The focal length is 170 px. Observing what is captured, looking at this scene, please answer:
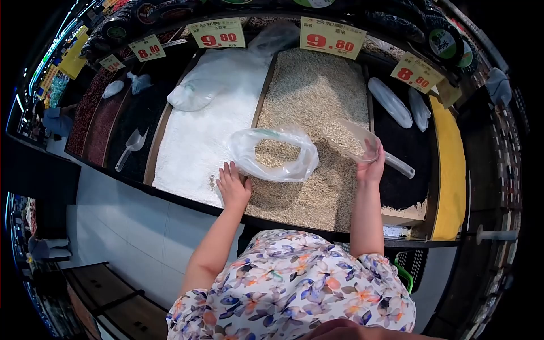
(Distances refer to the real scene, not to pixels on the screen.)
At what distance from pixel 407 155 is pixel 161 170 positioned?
0.98m

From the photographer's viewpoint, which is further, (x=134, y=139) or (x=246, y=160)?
(x=134, y=139)

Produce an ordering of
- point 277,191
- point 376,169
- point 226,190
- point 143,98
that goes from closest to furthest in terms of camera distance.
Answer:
1. point 376,169
2. point 226,190
3. point 277,191
4. point 143,98

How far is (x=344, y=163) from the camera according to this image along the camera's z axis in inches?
21.70

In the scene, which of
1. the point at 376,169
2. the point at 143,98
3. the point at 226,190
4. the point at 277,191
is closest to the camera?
the point at 376,169

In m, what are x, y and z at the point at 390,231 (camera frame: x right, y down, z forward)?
(0.535, 0.242, 0.609)

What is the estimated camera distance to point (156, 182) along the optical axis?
0.60m

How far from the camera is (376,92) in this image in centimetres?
51.7

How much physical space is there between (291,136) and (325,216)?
0.943 ft

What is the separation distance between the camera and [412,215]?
1.742ft

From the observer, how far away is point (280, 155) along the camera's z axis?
500mm

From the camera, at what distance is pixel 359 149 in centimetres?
45.4

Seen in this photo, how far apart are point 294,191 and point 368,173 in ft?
0.79

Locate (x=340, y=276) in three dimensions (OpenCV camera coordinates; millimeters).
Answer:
(113, 159, 229)

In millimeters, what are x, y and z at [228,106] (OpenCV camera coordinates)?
(-154, -269, 611)

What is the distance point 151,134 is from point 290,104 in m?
0.61

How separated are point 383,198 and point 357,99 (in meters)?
0.40

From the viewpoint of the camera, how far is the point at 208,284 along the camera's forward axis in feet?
0.89

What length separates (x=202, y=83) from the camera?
594 millimetres

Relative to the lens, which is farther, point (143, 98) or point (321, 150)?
point (143, 98)

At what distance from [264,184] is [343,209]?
0.27m

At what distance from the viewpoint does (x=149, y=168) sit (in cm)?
57.8

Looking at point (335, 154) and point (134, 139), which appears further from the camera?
point (134, 139)
